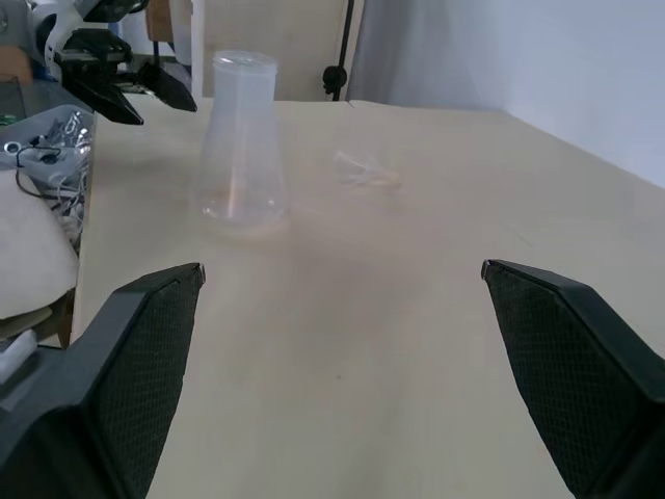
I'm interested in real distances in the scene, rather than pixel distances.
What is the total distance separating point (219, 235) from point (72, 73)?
0.182 meters

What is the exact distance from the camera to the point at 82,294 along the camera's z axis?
0.887ft

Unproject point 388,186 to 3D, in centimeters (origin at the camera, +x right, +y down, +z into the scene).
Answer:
(7.3, -7.4, 48.5)

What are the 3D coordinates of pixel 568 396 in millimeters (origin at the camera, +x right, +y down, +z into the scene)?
(41, 25, 69)

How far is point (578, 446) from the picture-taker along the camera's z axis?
0.220ft

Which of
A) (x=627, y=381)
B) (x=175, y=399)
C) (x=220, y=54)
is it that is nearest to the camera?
(x=627, y=381)

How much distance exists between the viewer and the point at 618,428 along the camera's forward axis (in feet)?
0.194

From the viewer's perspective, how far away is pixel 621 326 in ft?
0.215

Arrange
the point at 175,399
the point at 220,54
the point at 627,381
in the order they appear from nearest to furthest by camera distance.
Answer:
the point at 627,381, the point at 175,399, the point at 220,54

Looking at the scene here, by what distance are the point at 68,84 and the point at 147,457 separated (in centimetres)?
37.8

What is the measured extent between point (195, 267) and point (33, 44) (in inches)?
14.52

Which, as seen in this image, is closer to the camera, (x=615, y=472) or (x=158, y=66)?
(x=615, y=472)

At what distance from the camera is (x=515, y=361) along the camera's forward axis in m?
0.087

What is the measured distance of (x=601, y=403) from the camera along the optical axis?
0.062m

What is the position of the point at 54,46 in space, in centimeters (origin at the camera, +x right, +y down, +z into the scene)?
(-22.3, -16.7, 33.1)

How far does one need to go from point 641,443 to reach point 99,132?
547 mm

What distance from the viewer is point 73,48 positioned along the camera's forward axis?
0.335 m

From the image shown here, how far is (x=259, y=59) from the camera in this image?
304mm

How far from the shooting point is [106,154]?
44.0cm

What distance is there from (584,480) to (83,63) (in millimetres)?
417

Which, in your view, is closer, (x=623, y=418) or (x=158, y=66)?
(x=623, y=418)

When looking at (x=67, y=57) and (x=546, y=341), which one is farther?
(x=67, y=57)
